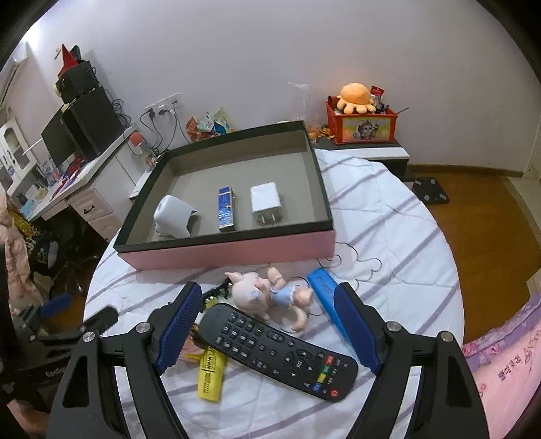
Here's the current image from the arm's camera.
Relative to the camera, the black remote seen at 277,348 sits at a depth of 15.9cm.
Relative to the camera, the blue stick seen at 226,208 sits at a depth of 27.7cm.
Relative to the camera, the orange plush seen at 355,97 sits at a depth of 73.7cm.
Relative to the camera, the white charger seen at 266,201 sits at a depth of 26.3cm.
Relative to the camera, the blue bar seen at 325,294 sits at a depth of 18.7cm.
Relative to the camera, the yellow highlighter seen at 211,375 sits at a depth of 15.9cm.
